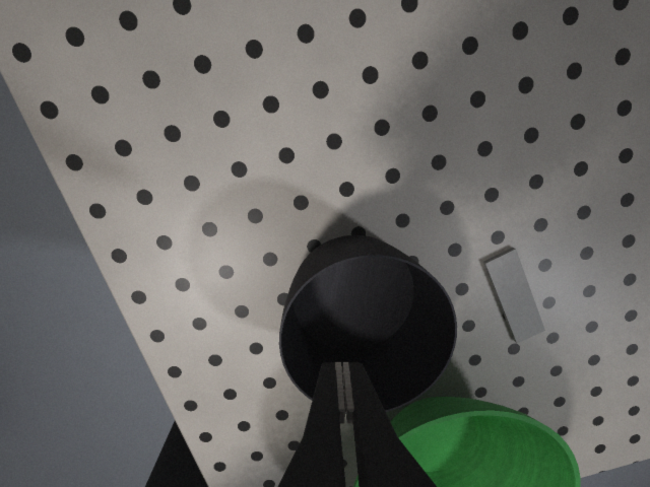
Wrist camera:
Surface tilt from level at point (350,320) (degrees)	0
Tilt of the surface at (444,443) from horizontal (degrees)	0
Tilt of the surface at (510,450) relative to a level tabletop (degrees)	53
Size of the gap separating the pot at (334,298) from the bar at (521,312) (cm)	5.4
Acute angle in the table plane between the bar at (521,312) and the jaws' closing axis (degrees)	62
